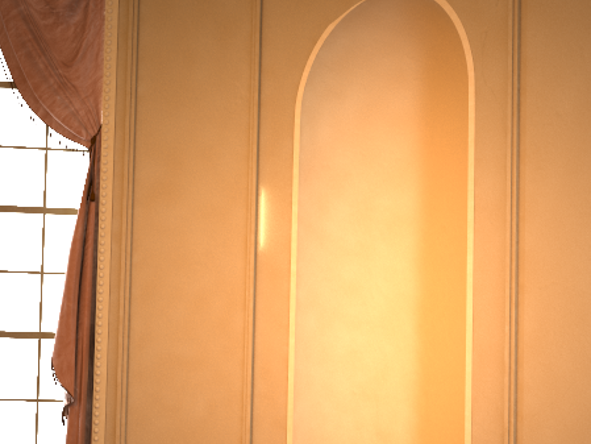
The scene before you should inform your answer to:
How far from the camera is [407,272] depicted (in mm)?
5380

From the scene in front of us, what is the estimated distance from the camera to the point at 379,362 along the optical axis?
5.34 m

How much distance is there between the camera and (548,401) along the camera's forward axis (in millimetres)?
4223

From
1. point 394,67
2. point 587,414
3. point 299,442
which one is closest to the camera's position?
point 587,414

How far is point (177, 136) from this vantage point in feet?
18.5

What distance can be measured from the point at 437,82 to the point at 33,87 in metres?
1.96

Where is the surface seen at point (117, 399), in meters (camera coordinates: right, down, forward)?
(-0.83, 0.84, 5.50)

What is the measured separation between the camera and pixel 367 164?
548 centimetres

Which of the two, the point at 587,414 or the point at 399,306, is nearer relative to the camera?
the point at 587,414

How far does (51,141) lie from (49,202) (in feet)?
1.00

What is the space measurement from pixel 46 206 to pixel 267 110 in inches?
51.0

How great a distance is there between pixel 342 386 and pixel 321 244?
0.66 metres

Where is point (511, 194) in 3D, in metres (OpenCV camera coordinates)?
(0.83, -0.11, 4.48)

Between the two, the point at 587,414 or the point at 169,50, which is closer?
the point at 587,414

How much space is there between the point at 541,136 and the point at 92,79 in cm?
240

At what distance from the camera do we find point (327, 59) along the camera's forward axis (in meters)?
5.38

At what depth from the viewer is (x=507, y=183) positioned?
450 cm

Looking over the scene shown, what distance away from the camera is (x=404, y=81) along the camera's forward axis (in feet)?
18.0

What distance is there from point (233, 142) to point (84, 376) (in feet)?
4.25

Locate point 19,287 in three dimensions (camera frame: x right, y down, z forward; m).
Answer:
(-1.36, 0.33, 5.86)

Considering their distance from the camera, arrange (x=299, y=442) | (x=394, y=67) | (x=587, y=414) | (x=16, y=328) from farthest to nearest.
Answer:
(x=16, y=328)
(x=394, y=67)
(x=299, y=442)
(x=587, y=414)

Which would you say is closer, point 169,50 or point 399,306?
point 399,306

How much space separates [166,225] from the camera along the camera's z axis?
558 centimetres
